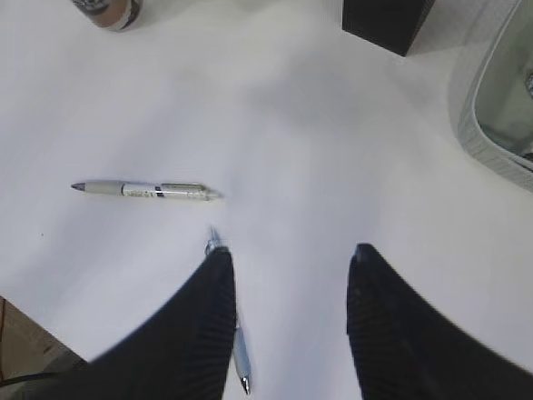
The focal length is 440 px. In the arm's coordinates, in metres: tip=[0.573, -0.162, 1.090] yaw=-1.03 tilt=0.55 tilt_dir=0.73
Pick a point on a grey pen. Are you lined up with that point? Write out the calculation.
Grey pen: at (214, 243)
Spot straight below the gripper: (318, 225)
Offset right in the picture: about -0.099 m
Offset up in the picture: about -0.016 m
Picture right, in the arm's axes = (cos(yaw), sin(yaw)) = (cos(-1.03), sin(-1.03)) = (0.515, -0.857)
Picture up, in the arm's axes = (-sin(yaw), cos(yaw)) = (0.857, 0.515)
Move = offset right * picture right + offset up * picture up = -0.099 * (0.515, -0.857) + (-0.016) * (0.857, 0.515) = (-0.065, 0.077) m
Goal = tip + move = (0.573, -0.162) + (-0.065, 0.077) = (0.508, -0.085) m
Length of the move = sqrt((-0.065)^2 + 0.077^2) = 0.101 m
Lined up (within 0.02 m)? 0.101 >= 0.02, so no
